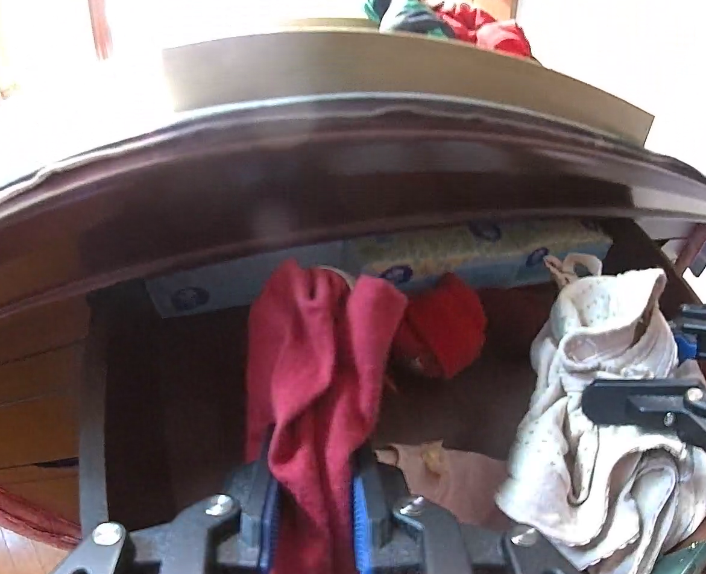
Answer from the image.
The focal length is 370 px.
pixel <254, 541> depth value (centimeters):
7.0
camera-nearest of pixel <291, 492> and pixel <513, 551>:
pixel <513, 551>
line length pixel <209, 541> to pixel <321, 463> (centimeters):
4.2
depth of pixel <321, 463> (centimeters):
9.9
